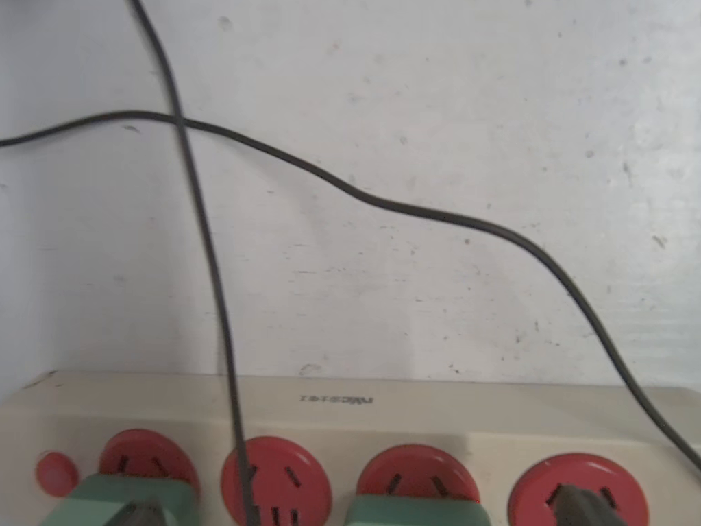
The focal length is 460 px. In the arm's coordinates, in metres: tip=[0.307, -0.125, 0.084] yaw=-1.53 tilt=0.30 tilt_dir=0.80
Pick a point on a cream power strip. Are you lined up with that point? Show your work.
Cream power strip: pixel (375, 408)
Where the gripper would land: (349, 351)
Error right in the picture ≈ 0.010 m
Error up in the picture ≈ -0.007 m
Picture right, in the arm's axes = (cos(yaw), sin(yaw)) = (cos(-1.53), sin(-1.53)) = (0.041, -0.999)
Picture up, in the arm's axes = (-sin(yaw), cos(yaw)) = (0.999, 0.041)
Move = error right × picture right + error up × picture up = 0.010 × (0.041, -0.999) + (-0.007) × (0.999, 0.041) = (-0.007, -0.010) m
Goal = tip + move = (0.307, -0.125) + (-0.007, -0.010) = (0.300, -0.135) m
Length of the move = √((-0.007)² + (-0.010)²) = 0.012 m
Lined up (within 0.02 m)? 0.012 < 0.02, so yes
